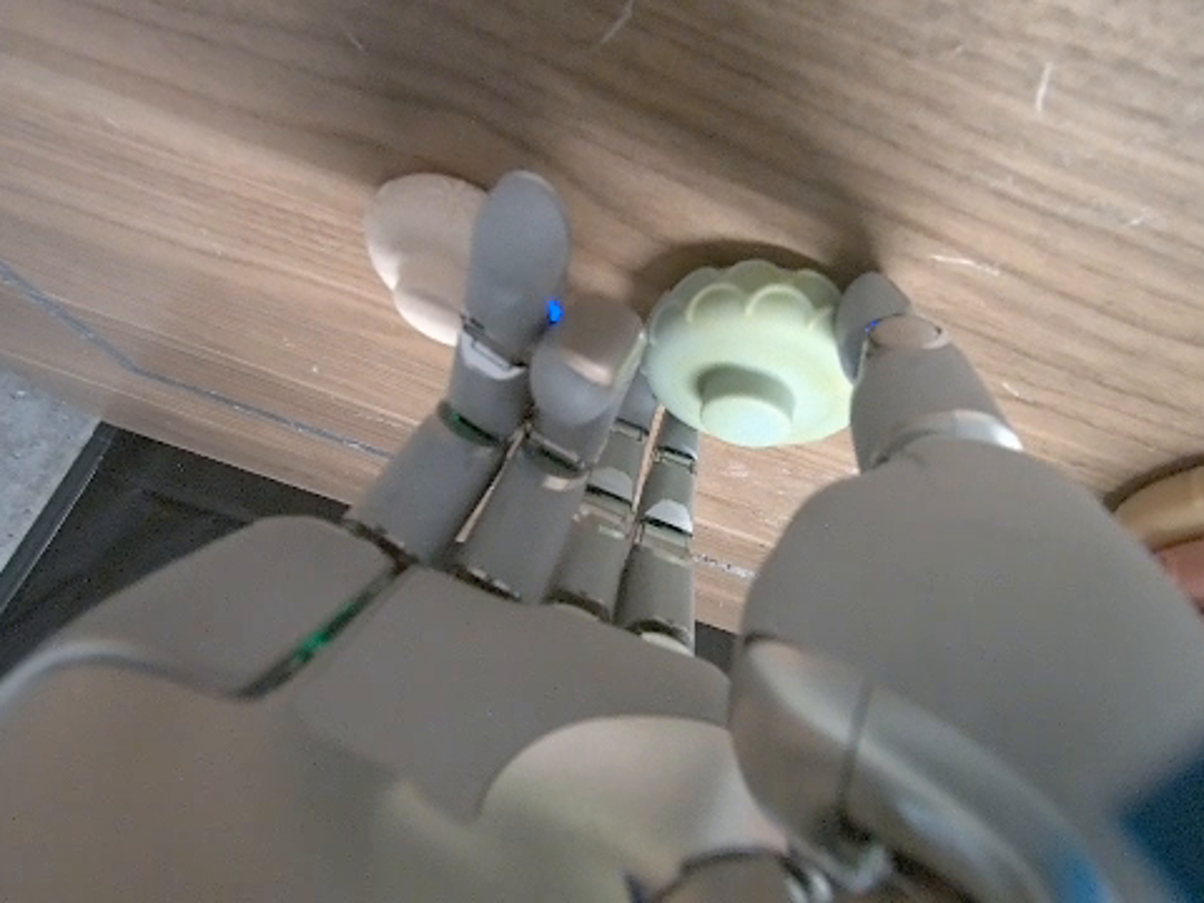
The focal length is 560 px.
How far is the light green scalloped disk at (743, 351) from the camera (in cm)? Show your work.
Actual span ~ 4.1 cm
Edge pixels: (733, 268), (756, 447)
Span in pixels = sqrt((756 - 733)**2 + (447 - 268)**2) = 180 px
Depth = focal length * actual span / span in pixels = 560 * 4.1 / 180 = 12.8 cm
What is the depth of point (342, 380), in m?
0.293
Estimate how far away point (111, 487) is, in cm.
61.1
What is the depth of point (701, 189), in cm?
12.6
